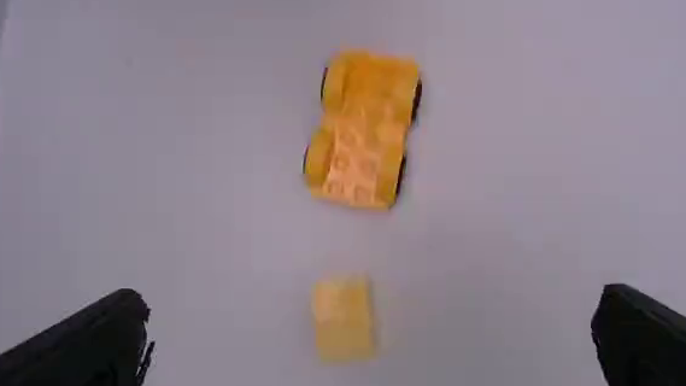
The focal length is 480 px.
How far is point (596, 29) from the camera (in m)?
0.30
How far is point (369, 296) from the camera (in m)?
0.29
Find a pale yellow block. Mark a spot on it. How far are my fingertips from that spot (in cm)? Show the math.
Where the fingertips would meet: pixel (373, 314), depth ≈ 9.5 cm
Pale yellow block: pixel (343, 310), depth ≈ 26.8 cm
Ahead = object depth - fingertip depth = 26.8 - 9.5 = 17.3 cm
Right of the fingertips ≈ -1.6 cm
Down from the fingertips ≈ 6.2 cm
Distance = √(ahead² + right² + down²) = √(17.3² + (-1.6)² + 6.2²) = 18.4 cm
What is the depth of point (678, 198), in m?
0.28
